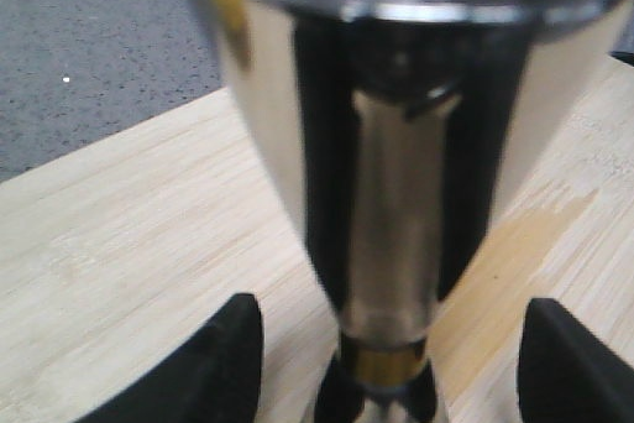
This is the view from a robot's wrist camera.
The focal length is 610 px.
Camera frame question: should the TCP go up or down to point at the jigger?
Answer:
Up.
How much distance separates the camera from the jigger? No need to be exact. Write numbers in words.
Answer:
Seven centimetres.
